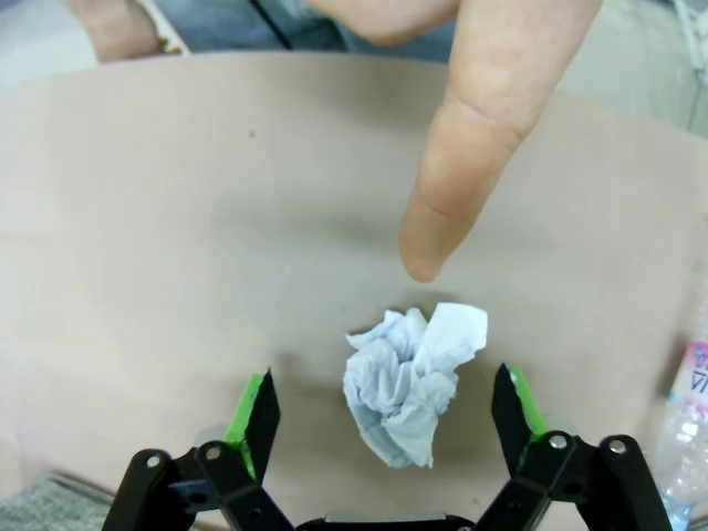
### What is the direct line distance between pixel [584, 250] and the crumpled white tissue at [403, 387]?
~10.7 cm

### Say whether pixel [379, 207] is located less than 8.6 cm from the camera that shot this.
No

### Estimate depth: the crumpled white tissue at [403, 387].
~13.8 cm

### Distance, pixel [12, 200] to pixel [191, 301]?
~15.6 cm

### Which of the two, pixel [191, 301] or pixel [364, 365], is further from the camera?
Pixel [191, 301]

### What's the camera depth reading for pixel [262, 202]?
~17.8 cm

### What distance separates pixel [514, 330] from the camera?
~16.8 cm

### i need the depth for pixel [12, 200]
~19.0 cm

